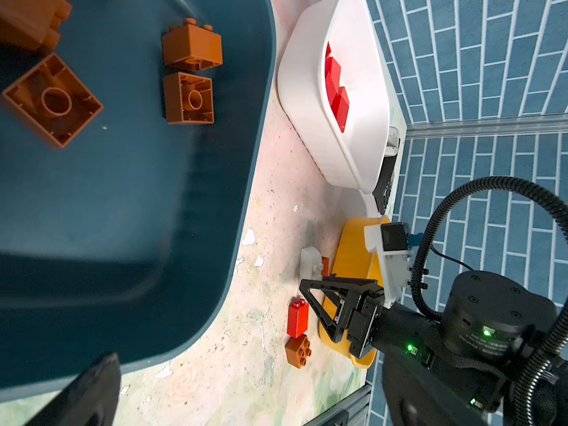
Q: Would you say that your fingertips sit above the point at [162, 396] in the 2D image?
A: yes
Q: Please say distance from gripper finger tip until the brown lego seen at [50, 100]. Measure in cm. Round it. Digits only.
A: 15
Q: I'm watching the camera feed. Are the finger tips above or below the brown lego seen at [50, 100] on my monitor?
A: below
